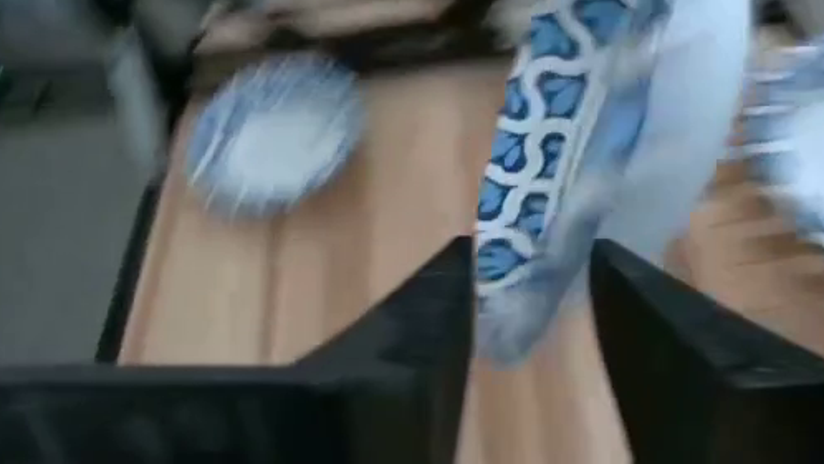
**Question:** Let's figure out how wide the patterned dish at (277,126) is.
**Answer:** 0.198 meters.

